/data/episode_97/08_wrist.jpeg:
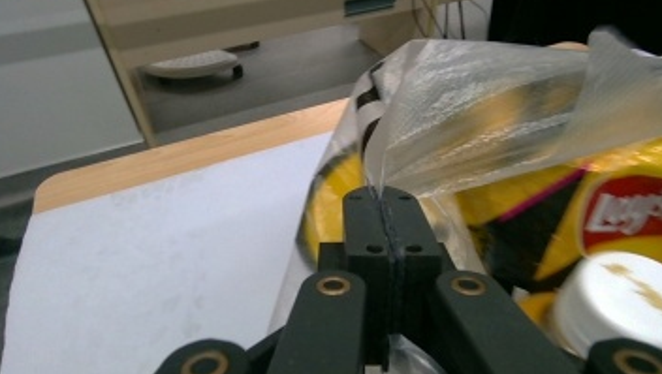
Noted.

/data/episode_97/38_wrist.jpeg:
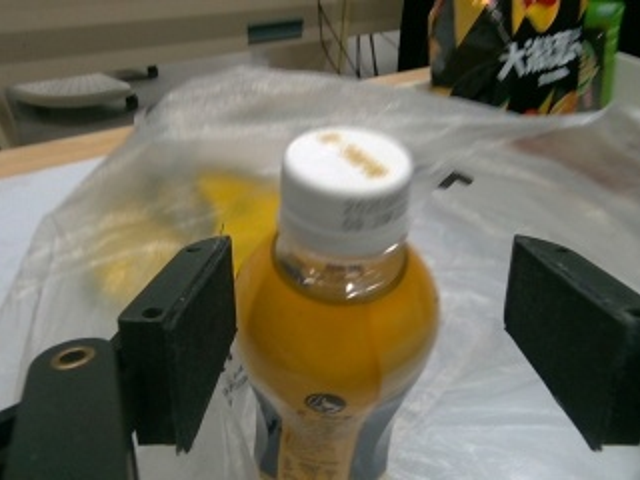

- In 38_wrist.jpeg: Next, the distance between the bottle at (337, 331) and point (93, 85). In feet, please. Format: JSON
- {"value_ft": 6.2}
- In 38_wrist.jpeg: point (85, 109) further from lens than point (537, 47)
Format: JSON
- {"value": true}
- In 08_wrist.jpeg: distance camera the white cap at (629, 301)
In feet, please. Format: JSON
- {"value_ft": 0.3}
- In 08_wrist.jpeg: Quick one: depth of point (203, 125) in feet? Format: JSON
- {"value_ft": 5.2}
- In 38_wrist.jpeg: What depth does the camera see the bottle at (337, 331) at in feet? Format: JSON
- {"value_ft": 0.3}
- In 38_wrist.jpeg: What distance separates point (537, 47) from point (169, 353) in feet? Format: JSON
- {"value_ft": 1.1}
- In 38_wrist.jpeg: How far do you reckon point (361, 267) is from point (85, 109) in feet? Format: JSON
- {"value_ft": 6.4}
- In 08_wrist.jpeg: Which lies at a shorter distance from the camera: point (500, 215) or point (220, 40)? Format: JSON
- {"value": "point (500, 215)"}
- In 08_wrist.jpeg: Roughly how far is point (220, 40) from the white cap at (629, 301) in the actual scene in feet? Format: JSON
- {"value_ft": 4.7}
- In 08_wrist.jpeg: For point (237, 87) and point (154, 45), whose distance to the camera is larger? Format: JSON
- {"value": "point (237, 87)"}
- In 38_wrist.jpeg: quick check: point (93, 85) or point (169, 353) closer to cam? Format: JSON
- {"value": "point (169, 353)"}
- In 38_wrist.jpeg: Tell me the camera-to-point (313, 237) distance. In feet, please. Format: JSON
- {"value_ft": 0.3}
